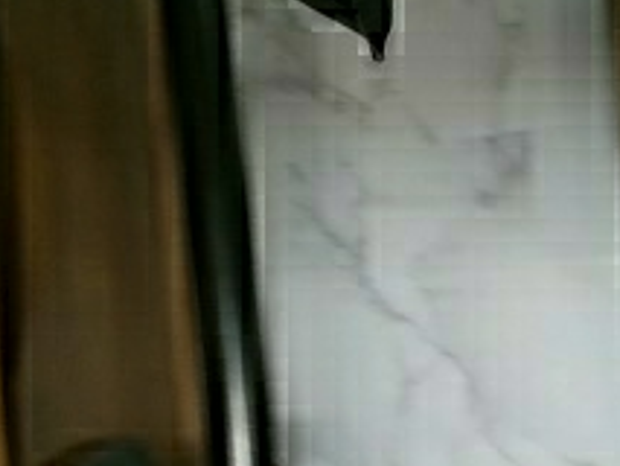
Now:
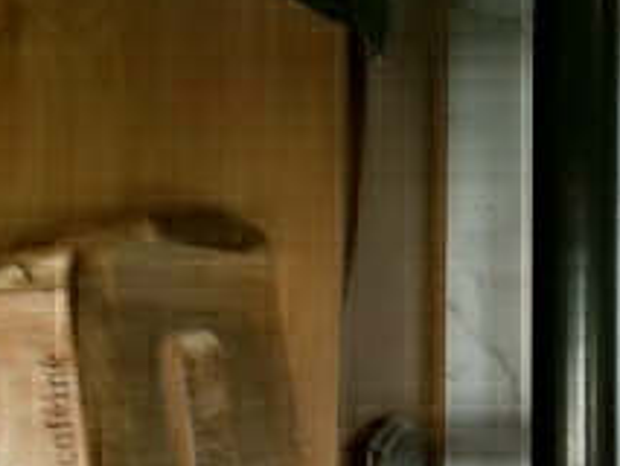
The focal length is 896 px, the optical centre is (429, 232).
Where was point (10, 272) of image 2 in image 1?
out of view
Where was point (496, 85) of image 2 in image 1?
hidden
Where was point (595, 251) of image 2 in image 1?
[235, 291]
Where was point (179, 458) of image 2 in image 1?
out of view
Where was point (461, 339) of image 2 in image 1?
hidden
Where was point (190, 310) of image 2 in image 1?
out of view
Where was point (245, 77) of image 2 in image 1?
out of view
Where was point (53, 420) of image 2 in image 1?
out of view
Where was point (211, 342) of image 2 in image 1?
out of view
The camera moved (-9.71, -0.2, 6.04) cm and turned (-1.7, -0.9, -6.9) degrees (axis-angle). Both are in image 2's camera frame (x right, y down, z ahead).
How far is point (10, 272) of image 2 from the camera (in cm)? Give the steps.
Same point in image 1: out of view, so can't triangulate
Estimated depth ≈ 14.5 cm
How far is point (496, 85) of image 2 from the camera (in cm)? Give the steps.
Same point in image 1: hidden, so can't triangulate
Estimated depth ≈ 30.8 cm
